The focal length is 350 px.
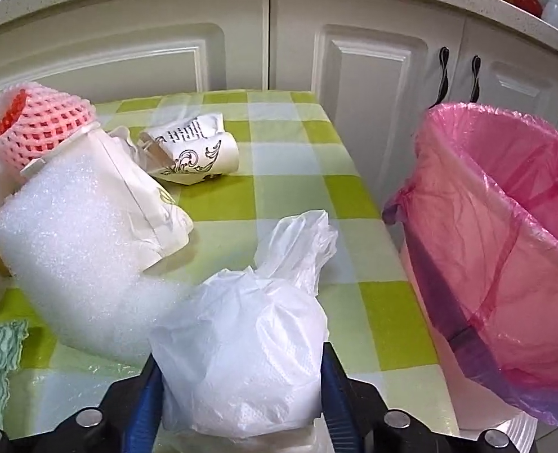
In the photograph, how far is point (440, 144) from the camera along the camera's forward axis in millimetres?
193

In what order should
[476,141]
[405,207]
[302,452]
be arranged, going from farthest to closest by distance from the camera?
[476,141], [405,207], [302,452]

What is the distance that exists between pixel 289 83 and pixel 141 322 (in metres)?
0.420

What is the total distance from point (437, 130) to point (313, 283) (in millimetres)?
135

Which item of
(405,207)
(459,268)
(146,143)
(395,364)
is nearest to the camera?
(395,364)

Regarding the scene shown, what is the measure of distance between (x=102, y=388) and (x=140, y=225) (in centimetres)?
8.3

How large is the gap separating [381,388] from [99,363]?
13.9 cm

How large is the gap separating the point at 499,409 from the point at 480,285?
4.70 inches

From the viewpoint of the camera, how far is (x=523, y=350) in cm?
15.6

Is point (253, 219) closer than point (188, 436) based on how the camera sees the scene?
No

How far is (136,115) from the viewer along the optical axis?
380 mm

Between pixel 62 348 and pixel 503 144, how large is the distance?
40.0cm

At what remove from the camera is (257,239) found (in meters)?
0.221

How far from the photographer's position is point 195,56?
431 mm

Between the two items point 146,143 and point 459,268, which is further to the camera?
point 146,143

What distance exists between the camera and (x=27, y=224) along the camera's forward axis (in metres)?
0.104

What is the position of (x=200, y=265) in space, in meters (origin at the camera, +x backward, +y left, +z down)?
(-0.200, 0.046, 0.023)

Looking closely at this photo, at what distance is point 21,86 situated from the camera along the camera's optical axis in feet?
0.575

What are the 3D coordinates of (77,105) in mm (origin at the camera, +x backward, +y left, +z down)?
(-212, 143, -93)

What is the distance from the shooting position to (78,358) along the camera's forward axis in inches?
5.73

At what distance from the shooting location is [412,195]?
0.841 ft

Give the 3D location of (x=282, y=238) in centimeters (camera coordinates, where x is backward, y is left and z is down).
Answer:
(-16.1, -0.2, 0.5)

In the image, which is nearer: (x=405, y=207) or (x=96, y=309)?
(x=96, y=309)
